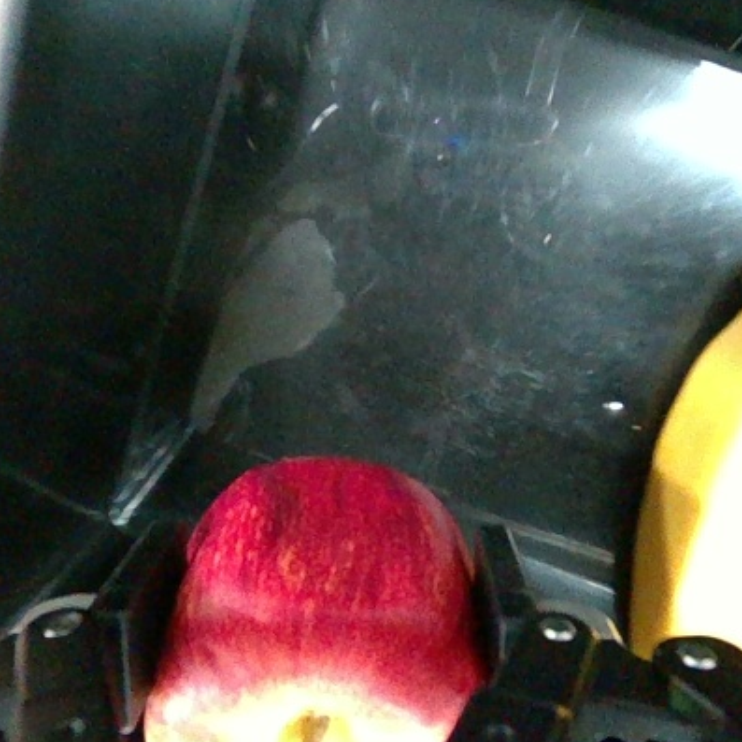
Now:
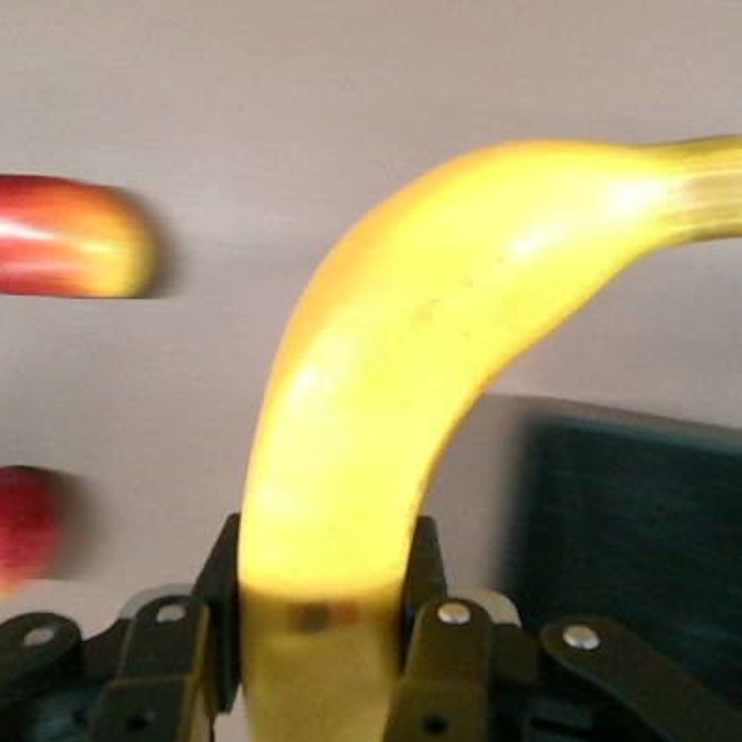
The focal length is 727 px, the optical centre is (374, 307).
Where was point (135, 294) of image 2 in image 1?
out of view
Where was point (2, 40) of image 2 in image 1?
out of view
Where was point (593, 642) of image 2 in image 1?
on the gripper
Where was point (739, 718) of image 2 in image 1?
on the gripper
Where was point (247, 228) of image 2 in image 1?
out of view
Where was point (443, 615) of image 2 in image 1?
on the gripper
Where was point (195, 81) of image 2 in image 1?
out of view
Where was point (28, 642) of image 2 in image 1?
on the gripper
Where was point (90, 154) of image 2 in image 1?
out of view
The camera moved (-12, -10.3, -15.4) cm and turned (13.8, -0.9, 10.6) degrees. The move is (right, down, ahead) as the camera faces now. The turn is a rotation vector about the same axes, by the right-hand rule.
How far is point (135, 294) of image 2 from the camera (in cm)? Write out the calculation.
Match in image 1: out of view, so can't triangulate
Depth by eye ≈ 40.9 cm
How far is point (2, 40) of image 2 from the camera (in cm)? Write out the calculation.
Match in image 1: out of view, so can't triangulate
Depth by eye ≈ 41.1 cm
